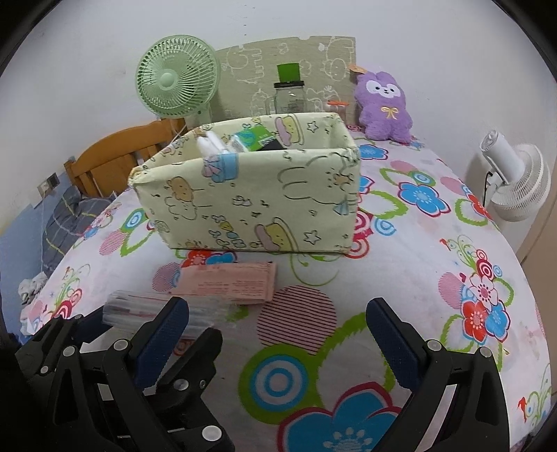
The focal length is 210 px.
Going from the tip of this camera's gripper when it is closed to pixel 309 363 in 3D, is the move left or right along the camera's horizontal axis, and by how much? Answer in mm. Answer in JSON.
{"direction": "right", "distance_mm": 20}

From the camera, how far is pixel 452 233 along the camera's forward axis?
0.186 metres

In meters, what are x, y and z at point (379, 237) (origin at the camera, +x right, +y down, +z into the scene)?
(0.104, -0.001, 0.200)

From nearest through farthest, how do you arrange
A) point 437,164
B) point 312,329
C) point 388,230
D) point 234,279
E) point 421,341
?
point 421,341, point 312,329, point 234,279, point 388,230, point 437,164

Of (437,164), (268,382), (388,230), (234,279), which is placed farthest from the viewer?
(437,164)

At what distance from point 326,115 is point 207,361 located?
0.912ft

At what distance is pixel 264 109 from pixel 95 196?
1.080 meters

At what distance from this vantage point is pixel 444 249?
0.173 metres

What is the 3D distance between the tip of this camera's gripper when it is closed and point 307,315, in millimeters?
37

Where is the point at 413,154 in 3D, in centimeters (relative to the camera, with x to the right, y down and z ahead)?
(28.5, -17.4, 35.5)

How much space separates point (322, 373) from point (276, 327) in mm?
48

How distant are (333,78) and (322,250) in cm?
54.9

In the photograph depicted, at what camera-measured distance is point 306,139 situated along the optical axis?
255mm

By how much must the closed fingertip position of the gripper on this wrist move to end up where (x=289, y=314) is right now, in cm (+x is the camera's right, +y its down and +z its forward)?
(0.8, 2.1, 2.5)

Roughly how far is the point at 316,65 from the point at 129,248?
2.029 feet

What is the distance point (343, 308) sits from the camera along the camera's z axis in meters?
0.151

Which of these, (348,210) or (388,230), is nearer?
(348,210)

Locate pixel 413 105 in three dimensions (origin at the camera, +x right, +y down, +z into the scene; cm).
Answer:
(40.6, -39.5, 44.9)

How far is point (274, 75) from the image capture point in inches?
19.12

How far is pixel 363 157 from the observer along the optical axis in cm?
35.1

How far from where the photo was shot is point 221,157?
0.138 metres

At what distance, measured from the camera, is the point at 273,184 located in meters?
0.148

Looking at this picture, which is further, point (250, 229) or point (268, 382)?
point (250, 229)

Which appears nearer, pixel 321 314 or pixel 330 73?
pixel 321 314

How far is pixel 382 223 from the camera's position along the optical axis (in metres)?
0.214

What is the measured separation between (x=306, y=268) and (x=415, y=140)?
1.648 feet

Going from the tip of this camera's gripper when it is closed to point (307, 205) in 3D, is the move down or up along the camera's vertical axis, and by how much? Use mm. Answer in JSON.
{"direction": "up", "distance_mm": 61}
